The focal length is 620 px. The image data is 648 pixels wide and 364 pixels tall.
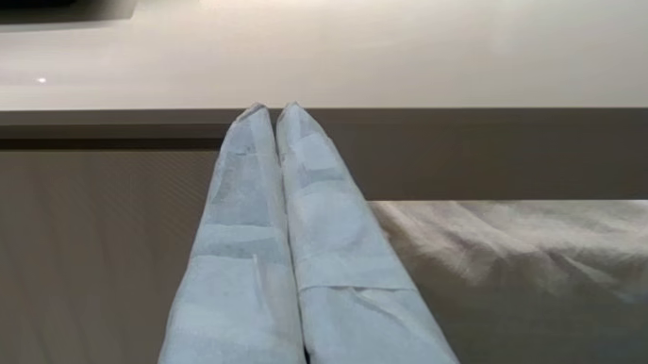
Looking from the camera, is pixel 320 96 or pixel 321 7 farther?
pixel 321 7

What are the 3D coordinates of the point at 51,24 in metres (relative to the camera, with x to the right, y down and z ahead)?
(-0.251, -0.146, 0.530)

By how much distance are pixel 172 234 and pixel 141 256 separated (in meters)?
0.045

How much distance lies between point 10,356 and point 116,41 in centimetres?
38.3

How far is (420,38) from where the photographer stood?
1.831 feet

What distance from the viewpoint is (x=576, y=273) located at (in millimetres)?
835

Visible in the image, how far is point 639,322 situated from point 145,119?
27.76 inches

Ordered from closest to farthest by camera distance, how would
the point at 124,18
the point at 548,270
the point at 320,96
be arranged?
1. the point at 320,96
2. the point at 124,18
3. the point at 548,270

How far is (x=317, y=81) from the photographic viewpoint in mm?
493

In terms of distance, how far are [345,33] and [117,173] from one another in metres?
0.237

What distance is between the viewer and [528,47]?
0.557 meters

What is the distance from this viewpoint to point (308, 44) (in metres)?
0.533

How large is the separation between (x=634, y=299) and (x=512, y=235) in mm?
166

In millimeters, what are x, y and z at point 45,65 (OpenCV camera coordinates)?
(-231, -97, 478)

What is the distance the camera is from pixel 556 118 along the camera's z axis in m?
0.499

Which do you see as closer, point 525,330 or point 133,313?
point 133,313

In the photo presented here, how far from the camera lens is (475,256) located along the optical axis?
32.48 inches

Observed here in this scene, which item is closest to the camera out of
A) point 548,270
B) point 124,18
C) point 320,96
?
point 320,96

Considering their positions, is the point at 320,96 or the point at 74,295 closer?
the point at 320,96

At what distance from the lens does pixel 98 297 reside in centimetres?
58.0

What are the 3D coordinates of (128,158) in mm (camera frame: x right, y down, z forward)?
(-154, -18, 466)

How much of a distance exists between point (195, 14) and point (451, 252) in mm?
454

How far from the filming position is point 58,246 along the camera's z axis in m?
0.526
